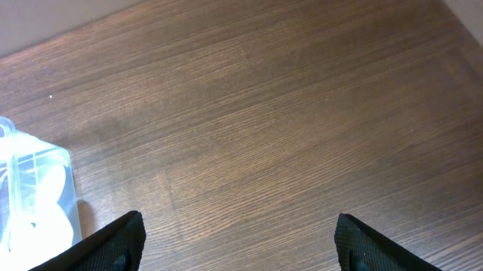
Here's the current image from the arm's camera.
Operator: Work out how far the container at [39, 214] is from the camera's viewpoint.
A. 14.8cm B. 31.2cm
Robot: B. 31.2cm
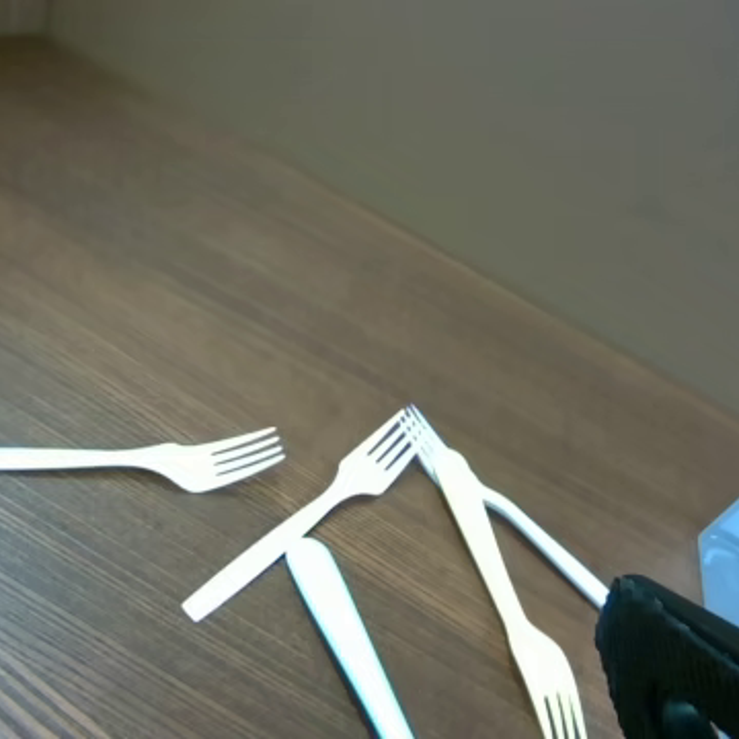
Operator: Work out how far the angled fork at [202, 469] is from the camera's viewpoint.
A. 12.9cm B. 31.7cm C. 8.2cm D. 20.2cm
Robot: B. 31.7cm
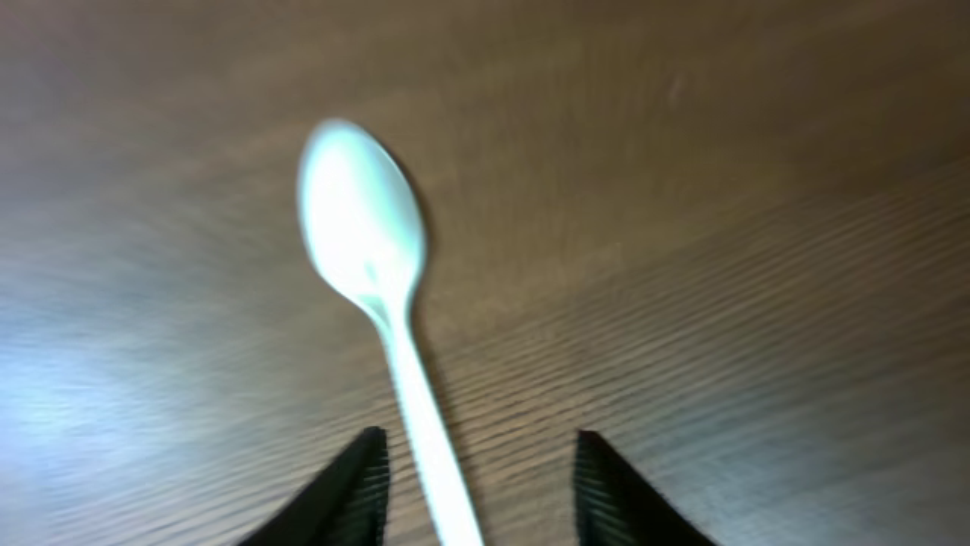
Operator: Work out how far the spoon is from the camera's viewpoint.
A. 33.0cm B. 16.1cm
Robot: B. 16.1cm
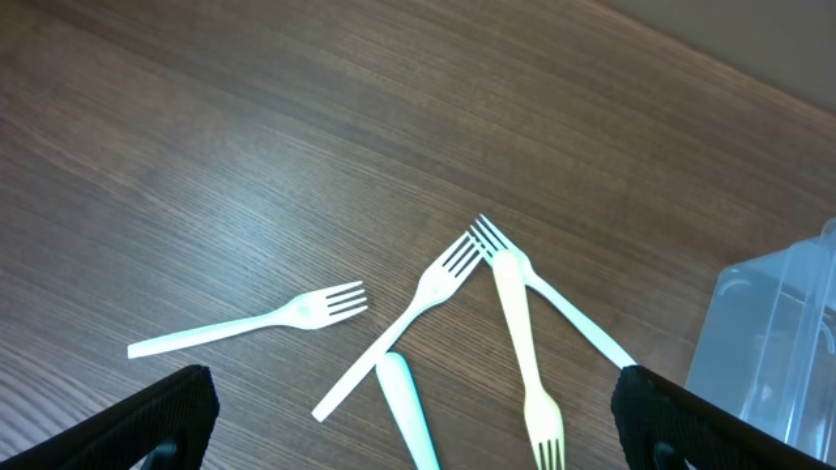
Operator: Work out how far the long fork at [448, 272] is from the camera's viewpoint.
A. 58.7cm B. 32.6cm
Robot: B. 32.6cm
